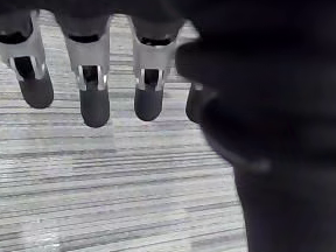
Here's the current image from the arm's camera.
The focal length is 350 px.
the spot at pixel (x=10, y=4) camera depth: 9.6 centimeters.
farthest of the spot at pixel (x=21, y=159) and the spot at pixel (x=172, y=196): The spot at pixel (x=172, y=196).
distance between the spot at pixel (x=307, y=135) and the spot at pixel (x=249, y=214): 2.4 centimeters.
the spot at pixel (x=172, y=196) to the spot at pixel (x=21, y=159) straight line: 26.3 centimeters.
the spot at pixel (x=89, y=68) camera range: 16.4 centimeters.
distant one of the spot at pixel (x=249, y=214), the spot at pixel (x=75, y=140): The spot at pixel (x=75, y=140).
the spot at pixel (x=307, y=135) depth estimate: 6.3 centimeters.
distance the spot at pixel (x=75, y=140) to the spot at pixel (x=89, y=68): 42.6 centimeters.
